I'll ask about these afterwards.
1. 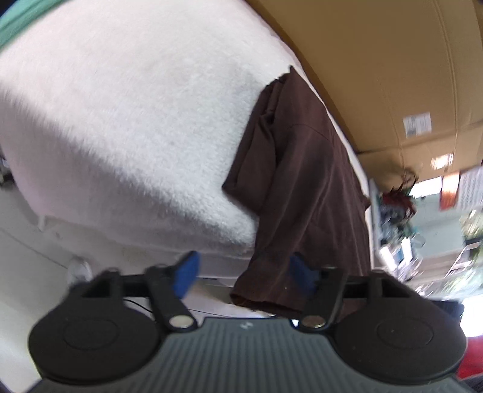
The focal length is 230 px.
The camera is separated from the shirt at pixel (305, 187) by 0.199 m.
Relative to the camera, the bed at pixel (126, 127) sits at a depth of 0.133 m.
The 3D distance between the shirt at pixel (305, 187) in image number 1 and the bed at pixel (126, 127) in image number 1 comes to 0.155 m.
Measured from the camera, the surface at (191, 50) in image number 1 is 0.190 m away.
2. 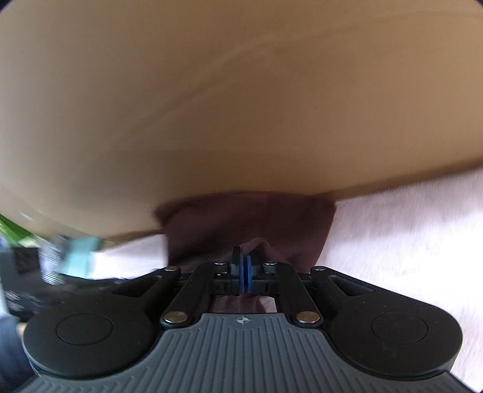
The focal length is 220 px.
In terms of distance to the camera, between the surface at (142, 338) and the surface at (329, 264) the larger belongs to the surface at (329, 264).
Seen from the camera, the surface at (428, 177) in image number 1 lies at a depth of 0.666 m.
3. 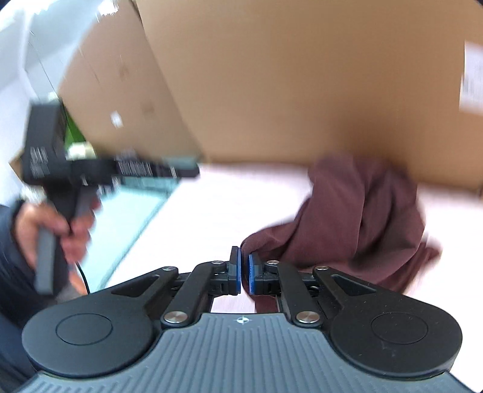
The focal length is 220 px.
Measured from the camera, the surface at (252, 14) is 0.282 m away.
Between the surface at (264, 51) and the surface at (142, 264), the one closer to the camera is the surface at (264, 51).
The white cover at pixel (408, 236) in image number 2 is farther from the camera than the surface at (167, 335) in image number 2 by 0.095 m.
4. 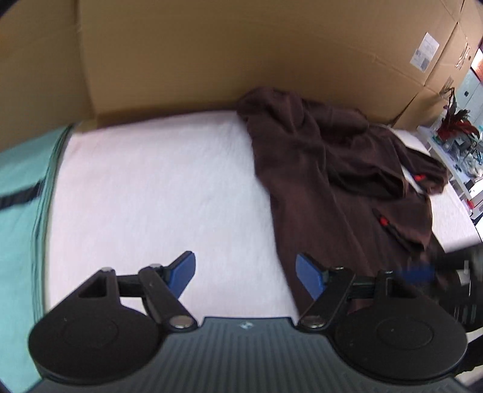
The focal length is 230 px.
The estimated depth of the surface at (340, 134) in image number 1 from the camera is 0.543 m.
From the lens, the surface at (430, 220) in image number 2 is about 0.136 m away.
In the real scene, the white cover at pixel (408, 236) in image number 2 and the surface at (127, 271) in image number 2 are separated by 0.372 m, point to point.
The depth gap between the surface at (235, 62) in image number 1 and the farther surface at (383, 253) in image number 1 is 0.435 m.
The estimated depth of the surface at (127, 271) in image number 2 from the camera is 0.315 m.
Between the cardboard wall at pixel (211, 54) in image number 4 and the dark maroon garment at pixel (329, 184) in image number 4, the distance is 0.234 m.
